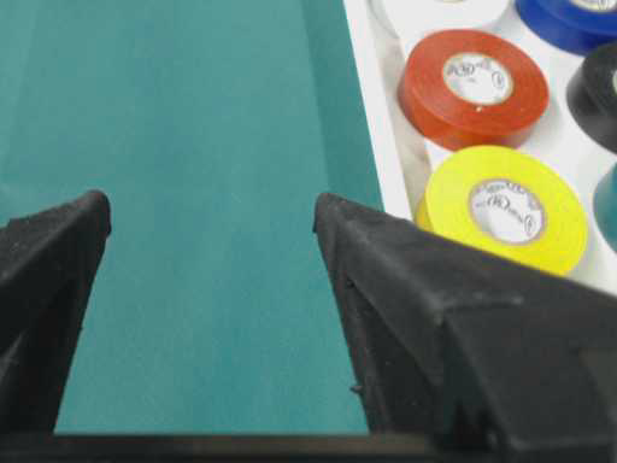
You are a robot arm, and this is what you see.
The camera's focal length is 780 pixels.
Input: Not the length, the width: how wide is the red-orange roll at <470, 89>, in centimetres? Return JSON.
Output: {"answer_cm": 7.0}
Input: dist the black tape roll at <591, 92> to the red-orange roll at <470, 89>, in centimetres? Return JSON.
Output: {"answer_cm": 5.9}
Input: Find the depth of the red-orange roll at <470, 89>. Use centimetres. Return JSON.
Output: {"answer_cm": 42.0}
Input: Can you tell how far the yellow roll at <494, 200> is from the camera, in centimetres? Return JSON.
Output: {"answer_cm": 37.7}
